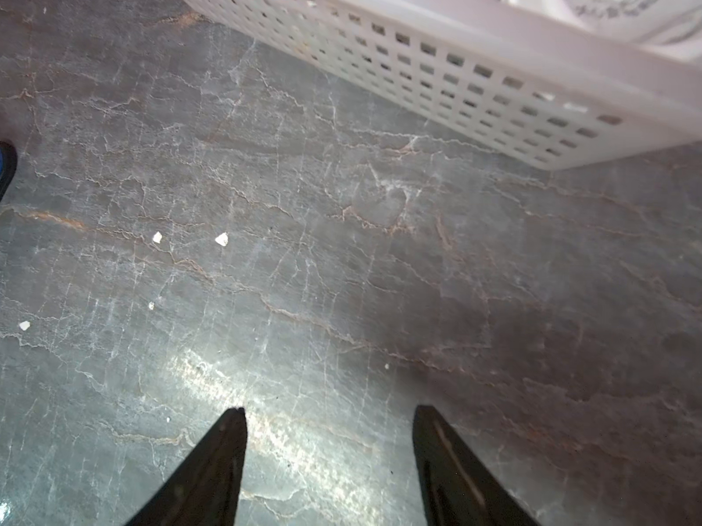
What about the basket at <493, 94>, within 0.3 meters of the jaw tips?
A) No
B) Yes
-> B
